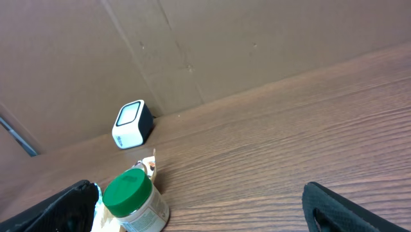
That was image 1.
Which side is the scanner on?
left
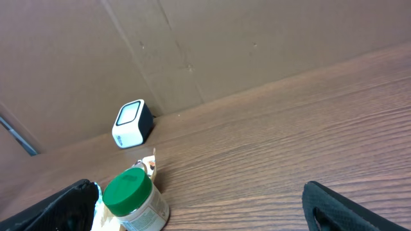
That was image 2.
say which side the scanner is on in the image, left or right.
left
